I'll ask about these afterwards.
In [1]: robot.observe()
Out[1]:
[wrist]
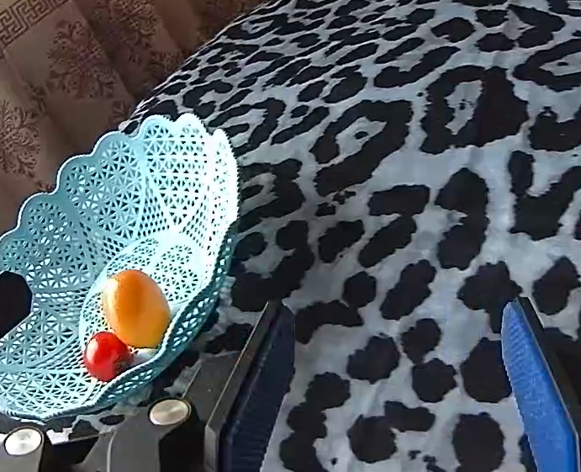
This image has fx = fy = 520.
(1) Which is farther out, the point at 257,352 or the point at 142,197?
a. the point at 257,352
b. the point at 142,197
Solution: b
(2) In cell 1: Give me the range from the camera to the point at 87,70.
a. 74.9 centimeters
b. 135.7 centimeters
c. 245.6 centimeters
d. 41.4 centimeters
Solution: a
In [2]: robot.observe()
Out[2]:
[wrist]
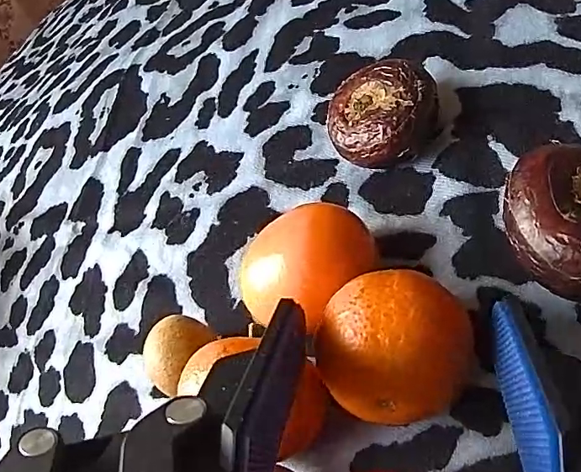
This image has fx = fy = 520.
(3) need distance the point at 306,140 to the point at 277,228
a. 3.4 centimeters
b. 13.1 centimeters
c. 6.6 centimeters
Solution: c
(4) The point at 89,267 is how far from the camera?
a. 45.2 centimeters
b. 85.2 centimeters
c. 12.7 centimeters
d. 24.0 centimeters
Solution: d
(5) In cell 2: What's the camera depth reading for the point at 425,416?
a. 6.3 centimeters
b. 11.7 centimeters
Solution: b
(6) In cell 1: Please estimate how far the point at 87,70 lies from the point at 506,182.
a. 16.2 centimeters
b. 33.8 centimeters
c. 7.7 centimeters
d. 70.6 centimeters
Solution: d
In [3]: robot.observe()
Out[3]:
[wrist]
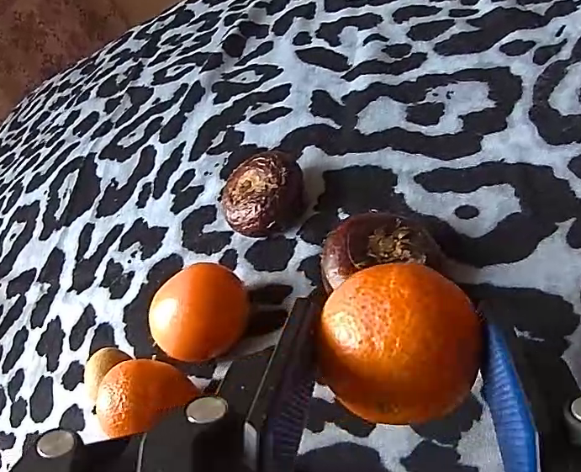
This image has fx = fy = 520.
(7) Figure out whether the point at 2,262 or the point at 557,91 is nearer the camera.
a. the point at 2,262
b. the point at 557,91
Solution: b
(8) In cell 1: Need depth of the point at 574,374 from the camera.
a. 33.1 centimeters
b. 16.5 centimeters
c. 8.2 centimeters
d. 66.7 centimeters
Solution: c
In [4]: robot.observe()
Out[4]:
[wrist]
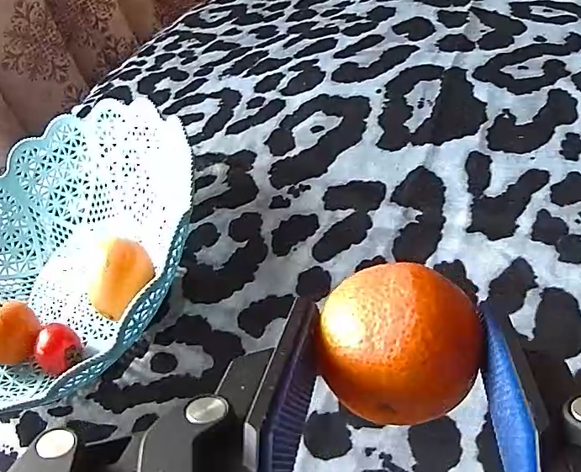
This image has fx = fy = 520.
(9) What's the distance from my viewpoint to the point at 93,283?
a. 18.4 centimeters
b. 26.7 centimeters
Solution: b
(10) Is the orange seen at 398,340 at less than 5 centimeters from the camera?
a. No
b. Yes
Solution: a
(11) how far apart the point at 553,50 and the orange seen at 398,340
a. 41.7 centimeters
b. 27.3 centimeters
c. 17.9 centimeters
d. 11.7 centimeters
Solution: b
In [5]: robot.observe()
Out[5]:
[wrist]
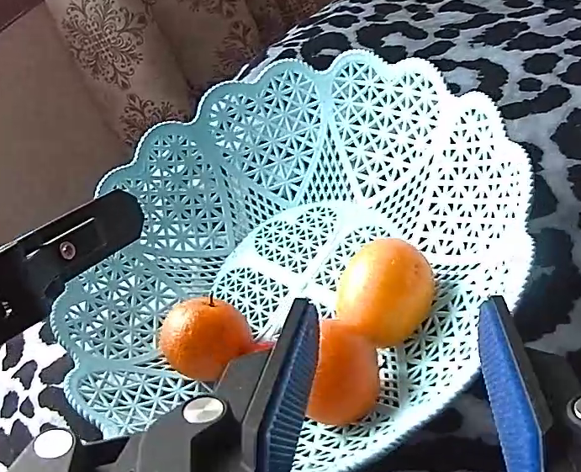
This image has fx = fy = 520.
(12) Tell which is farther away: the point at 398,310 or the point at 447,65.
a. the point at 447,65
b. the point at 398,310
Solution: a
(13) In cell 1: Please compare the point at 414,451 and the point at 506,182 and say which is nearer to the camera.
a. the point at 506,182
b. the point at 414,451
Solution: b
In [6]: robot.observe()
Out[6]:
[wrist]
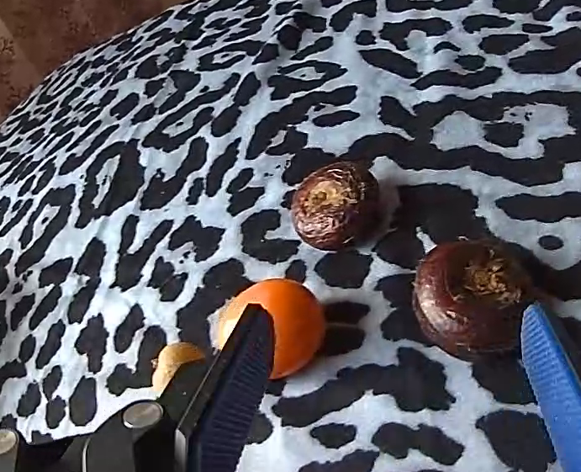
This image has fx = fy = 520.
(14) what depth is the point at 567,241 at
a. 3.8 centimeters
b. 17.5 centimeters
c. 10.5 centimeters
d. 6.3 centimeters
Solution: b
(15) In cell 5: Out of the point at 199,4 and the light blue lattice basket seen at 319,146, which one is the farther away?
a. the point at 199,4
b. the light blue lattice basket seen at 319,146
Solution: a
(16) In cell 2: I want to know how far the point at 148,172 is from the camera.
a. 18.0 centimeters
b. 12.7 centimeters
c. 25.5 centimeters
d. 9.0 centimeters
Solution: c
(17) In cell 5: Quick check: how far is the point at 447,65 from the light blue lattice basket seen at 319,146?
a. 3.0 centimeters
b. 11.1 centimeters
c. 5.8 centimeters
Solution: b
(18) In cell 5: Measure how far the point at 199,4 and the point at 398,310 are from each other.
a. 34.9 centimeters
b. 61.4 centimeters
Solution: b
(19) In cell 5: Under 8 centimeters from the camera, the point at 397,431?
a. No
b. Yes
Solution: a
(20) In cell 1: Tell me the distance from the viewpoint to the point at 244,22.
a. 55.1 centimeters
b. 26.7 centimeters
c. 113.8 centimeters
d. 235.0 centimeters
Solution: a
